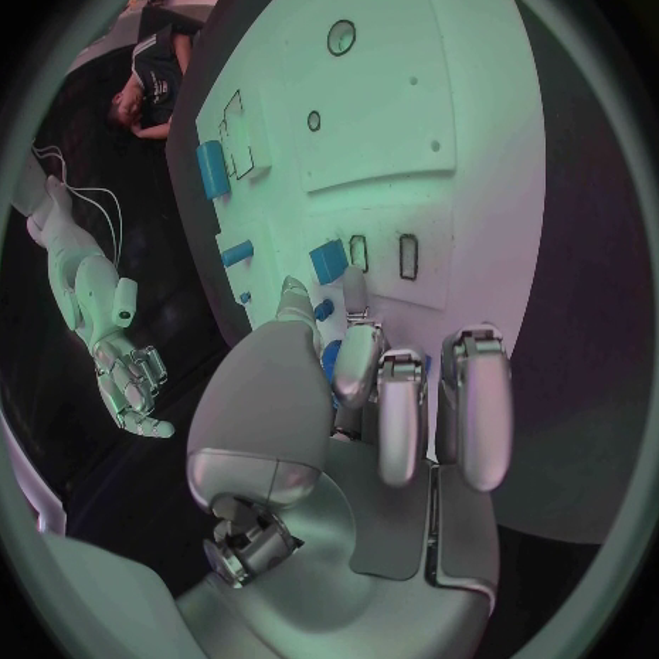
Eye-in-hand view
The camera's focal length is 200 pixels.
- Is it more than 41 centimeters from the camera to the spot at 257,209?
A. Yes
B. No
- B. No
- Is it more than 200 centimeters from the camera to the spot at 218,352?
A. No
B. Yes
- A. No
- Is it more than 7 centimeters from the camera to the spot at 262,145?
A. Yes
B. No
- A. Yes
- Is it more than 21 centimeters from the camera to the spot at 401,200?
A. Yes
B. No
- B. No
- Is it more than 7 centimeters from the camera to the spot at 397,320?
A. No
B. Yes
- B. Yes
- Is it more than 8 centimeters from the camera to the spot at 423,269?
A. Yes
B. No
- A. Yes
